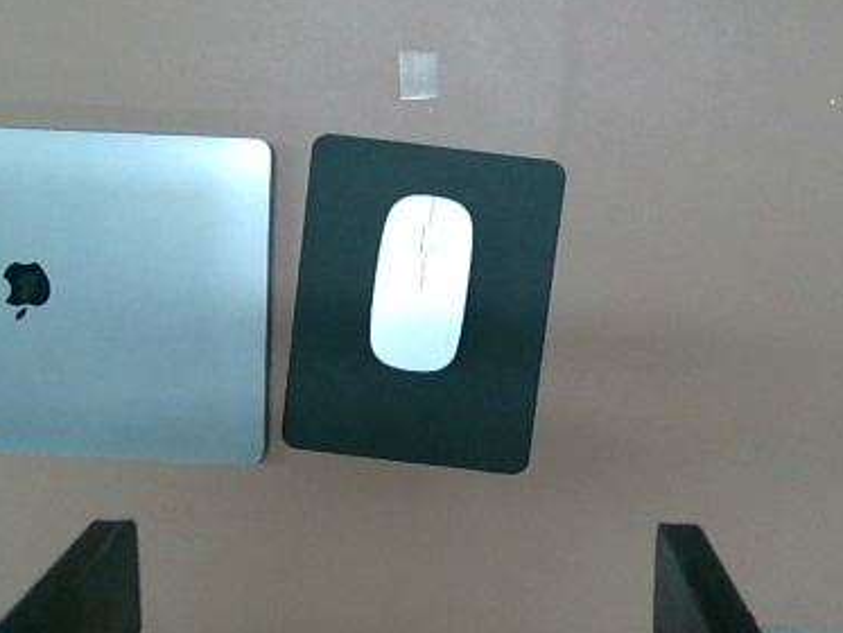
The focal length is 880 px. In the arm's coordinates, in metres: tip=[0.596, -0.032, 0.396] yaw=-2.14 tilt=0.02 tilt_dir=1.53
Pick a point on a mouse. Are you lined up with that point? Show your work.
Mouse: pixel (426, 249)
Where the gripper would land: (448, 250)
Gap right in the picture ≈ -0.014 m
Gap up in the picture ≈ 0.000 m
Picture right, in the arm's axes = (cos(yaw), sin(yaw)) = (cos(-2.14), sin(-2.14)) = (-0.539, -0.842)
Picture up, in the arm's axes = (-sin(yaw), cos(yaw)) = (0.842, -0.539)
Move = gap right × picture right + gap up × picture up = -0.014 × (-0.539, -0.842) + 0.000 × (0.842, -0.539) = (0.008, 0.012) m
Goal = tip + move = (0.596, -0.032) + (0.008, 0.012) = (0.604, -0.020) m
Length of the move = √(0.008² + 0.012²) = 0.014 m
Lined up (within 0.02 m)? 0.014 < 0.02, so yes
